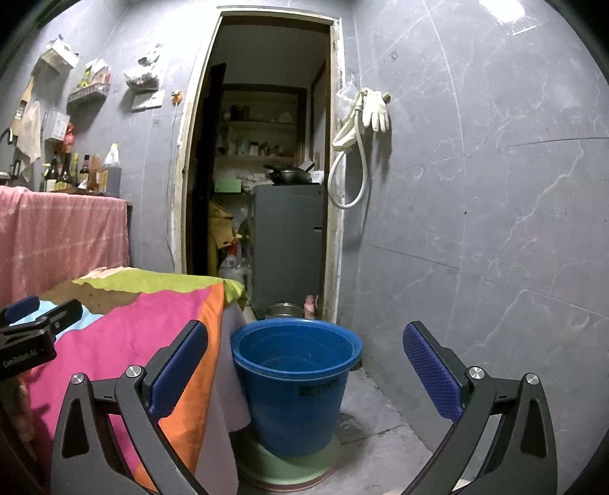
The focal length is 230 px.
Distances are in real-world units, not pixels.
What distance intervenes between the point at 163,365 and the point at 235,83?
8.744ft

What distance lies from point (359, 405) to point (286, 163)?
211.9cm

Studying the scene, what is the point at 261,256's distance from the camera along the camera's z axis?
137.5 centimetres

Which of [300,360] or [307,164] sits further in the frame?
[307,164]

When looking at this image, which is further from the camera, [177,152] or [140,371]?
[177,152]

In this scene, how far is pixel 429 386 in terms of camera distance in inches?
3.09

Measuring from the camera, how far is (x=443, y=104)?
1.587 ft

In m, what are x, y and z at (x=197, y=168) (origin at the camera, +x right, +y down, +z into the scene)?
(-0.824, -0.669, 1.628)

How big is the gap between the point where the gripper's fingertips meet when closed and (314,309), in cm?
118.6

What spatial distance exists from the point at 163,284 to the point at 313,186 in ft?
3.69

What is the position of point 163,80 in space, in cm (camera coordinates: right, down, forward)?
(-68.4, -85.1, 75.4)

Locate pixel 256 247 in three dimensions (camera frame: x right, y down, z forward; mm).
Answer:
(-270, -39, 1360)

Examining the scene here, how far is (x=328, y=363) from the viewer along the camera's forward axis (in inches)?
21.37

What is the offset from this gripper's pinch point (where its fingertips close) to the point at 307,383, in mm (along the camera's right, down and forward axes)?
(7, 176, 213)

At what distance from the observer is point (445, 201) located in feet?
1.79

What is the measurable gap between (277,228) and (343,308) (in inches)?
23.60

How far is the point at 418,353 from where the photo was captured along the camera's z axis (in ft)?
0.30

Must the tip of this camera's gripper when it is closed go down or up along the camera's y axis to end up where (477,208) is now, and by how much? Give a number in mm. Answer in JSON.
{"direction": "up", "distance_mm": 144}

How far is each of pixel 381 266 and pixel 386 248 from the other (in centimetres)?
7.6

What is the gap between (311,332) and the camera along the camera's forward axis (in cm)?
57.3

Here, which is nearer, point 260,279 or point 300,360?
point 300,360

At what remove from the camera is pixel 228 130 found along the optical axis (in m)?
2.02

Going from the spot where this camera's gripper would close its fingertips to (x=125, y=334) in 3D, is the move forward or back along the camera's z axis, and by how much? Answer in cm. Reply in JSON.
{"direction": "forward", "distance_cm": 11.9}

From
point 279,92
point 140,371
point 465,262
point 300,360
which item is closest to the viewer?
point 140,371

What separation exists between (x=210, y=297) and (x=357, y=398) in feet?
2.42

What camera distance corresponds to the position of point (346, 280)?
1.11 meters

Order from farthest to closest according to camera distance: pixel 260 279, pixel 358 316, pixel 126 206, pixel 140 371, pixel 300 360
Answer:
pixel 260 279 > pixel 358 316 > pixel 126 206 > pixel 300 360 > pixel 140 371
